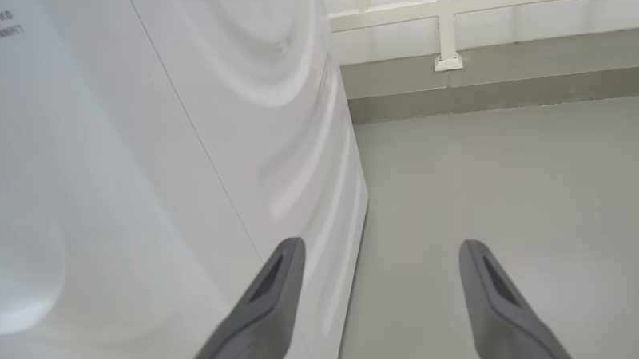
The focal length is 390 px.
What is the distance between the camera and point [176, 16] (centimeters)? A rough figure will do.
24 centimeters or so.
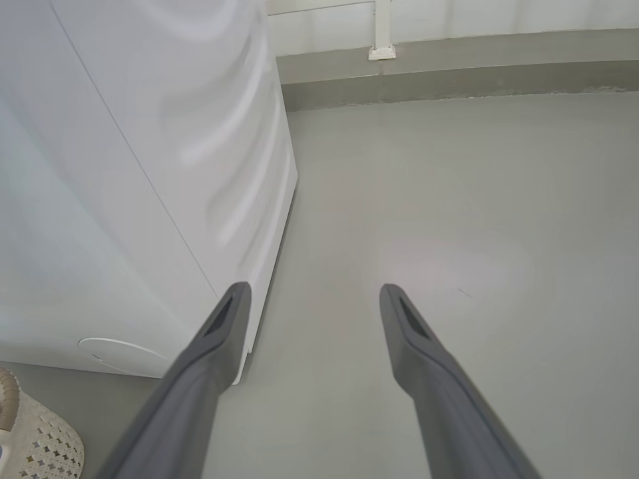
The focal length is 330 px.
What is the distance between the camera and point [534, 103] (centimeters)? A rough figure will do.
69 centimeters or so.
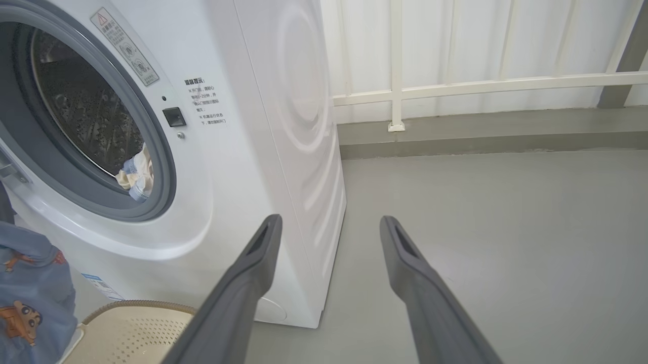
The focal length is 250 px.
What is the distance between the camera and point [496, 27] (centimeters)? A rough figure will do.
78 centimeters or so.
